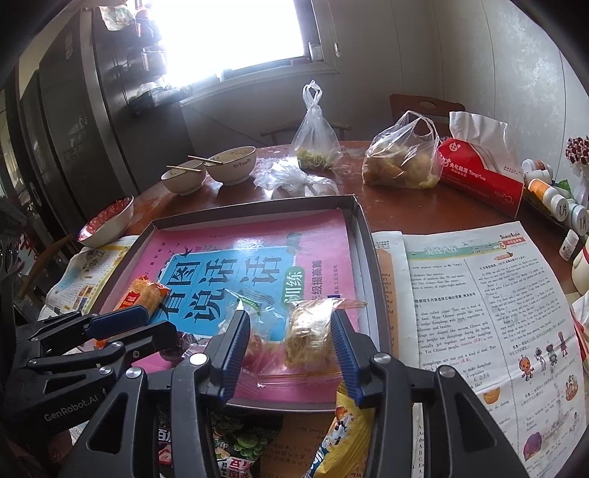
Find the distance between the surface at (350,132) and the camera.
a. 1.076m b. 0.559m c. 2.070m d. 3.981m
a

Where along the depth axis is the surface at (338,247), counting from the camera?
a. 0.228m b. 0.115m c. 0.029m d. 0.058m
a

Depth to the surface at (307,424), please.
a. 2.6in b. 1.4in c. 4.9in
c

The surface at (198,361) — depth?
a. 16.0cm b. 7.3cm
b

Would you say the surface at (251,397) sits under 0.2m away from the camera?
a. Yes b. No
a

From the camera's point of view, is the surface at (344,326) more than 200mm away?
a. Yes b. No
b

